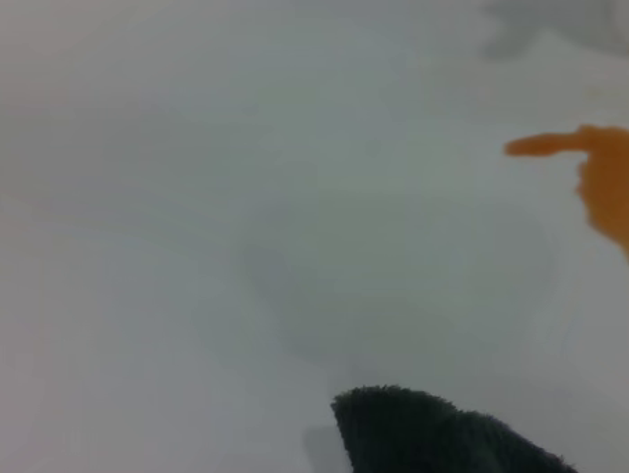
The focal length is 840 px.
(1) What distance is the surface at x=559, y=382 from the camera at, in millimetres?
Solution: The depth is 242 millimetres.
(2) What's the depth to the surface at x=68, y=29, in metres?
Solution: 0.338 metres or so.
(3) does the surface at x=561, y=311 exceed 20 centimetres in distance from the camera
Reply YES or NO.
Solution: YES
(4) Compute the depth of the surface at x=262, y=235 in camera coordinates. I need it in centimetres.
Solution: It's 27.3 centimetres away.
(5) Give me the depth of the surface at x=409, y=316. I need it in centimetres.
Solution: I'd estimate 25.5 centimetres.
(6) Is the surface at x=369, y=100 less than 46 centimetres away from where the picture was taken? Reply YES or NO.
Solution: YES
